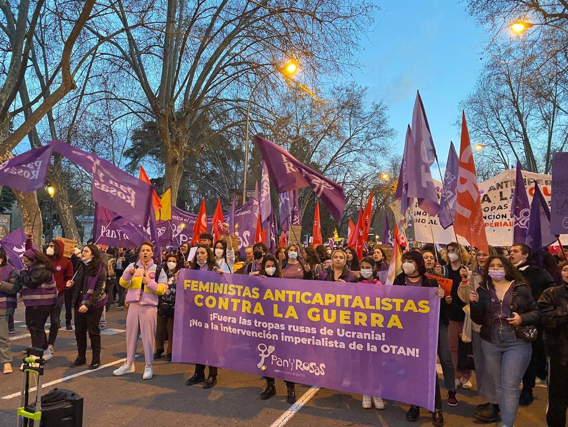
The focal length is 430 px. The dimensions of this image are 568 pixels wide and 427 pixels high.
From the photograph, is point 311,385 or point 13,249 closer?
point 311,385

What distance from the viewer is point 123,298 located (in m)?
12.4

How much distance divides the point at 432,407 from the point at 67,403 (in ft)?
10.7

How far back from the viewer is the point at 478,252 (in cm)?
580

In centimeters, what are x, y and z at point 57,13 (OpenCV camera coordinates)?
(-546, -482, 1026)

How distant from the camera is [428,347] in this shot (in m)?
4.27

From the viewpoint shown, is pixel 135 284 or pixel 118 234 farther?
pixel 118 234

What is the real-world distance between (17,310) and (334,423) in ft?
33.2

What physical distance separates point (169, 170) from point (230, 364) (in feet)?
39.3

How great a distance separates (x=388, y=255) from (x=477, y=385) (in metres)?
7.14

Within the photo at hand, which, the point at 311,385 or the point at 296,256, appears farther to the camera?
the point at 296,256

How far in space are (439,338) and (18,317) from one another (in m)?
9.97

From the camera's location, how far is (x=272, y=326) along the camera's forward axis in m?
5.02

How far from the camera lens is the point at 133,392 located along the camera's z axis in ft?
17.0

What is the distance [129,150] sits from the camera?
3978 cm

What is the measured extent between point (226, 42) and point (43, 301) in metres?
12.6

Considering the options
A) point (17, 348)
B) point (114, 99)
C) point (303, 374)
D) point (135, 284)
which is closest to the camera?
point (303, 374)

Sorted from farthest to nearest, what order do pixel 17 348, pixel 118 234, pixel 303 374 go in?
pixel 118 234 > pixel 17 348 > pixel 303 374

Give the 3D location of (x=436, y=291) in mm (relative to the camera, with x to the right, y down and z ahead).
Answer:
(1541, 782, 4305)

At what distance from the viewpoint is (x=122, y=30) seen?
11320 millimetres

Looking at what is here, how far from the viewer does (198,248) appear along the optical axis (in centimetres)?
600

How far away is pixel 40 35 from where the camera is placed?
43.3 ft

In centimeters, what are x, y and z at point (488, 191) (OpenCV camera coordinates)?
(447, -47, 930)
